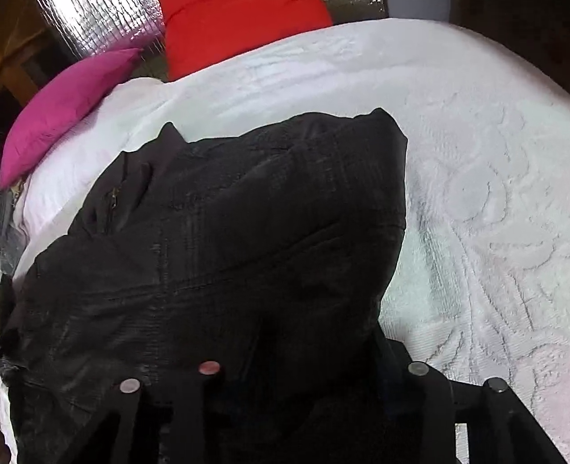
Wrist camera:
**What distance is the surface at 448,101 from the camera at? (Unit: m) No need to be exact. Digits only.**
0.20

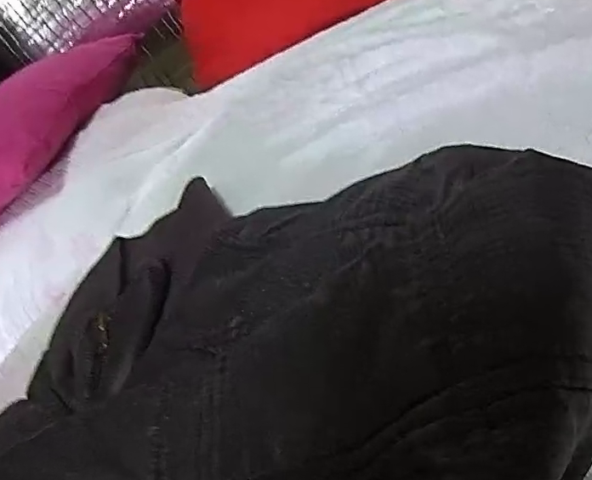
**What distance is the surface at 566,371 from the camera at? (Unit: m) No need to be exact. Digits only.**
0.10

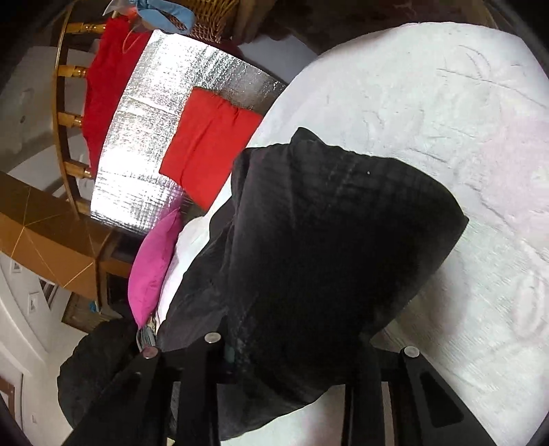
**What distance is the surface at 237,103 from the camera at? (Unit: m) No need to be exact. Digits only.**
0.71

